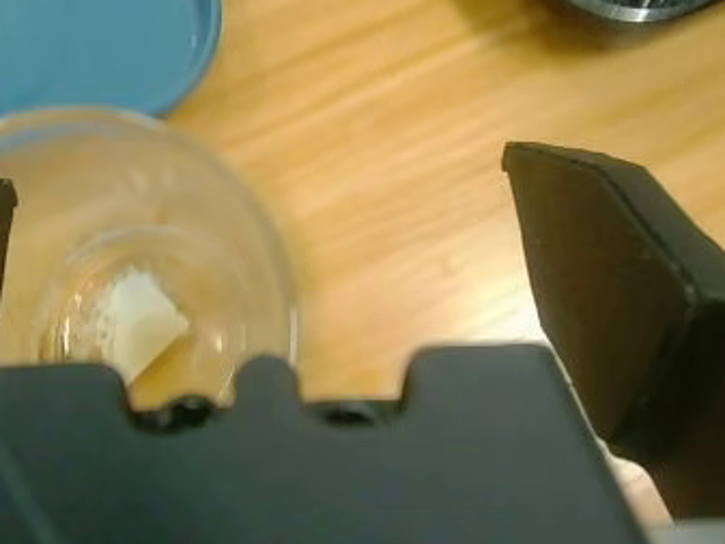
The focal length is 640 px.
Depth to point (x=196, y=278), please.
About 18.0 cm.
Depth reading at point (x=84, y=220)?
About 17.5 cm.
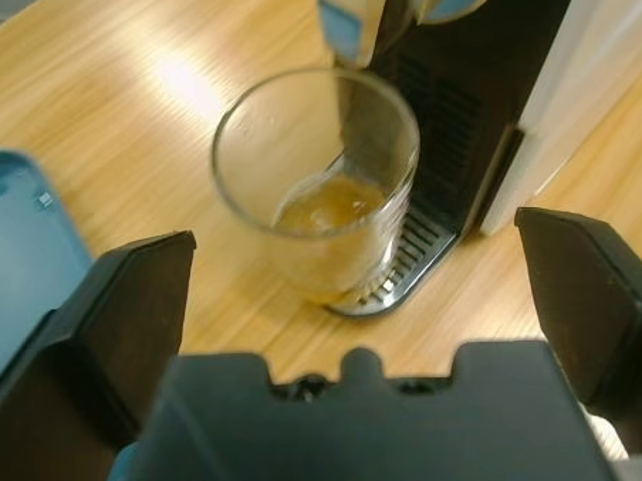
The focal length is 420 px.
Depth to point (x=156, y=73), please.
About 32.9 cm.
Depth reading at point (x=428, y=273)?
About 21.4 cm.
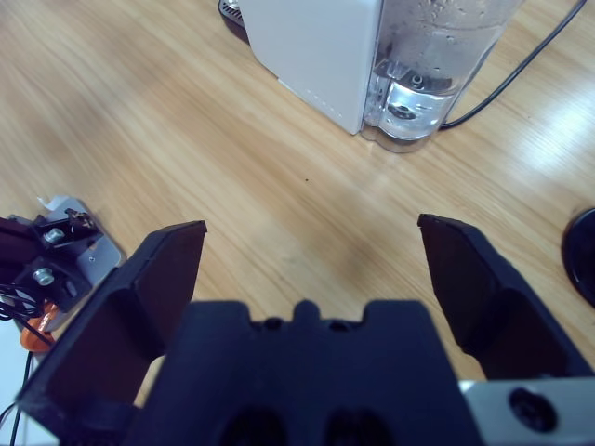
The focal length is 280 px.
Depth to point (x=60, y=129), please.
About 35.1 cm.
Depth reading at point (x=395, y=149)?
About 30.0 cm.
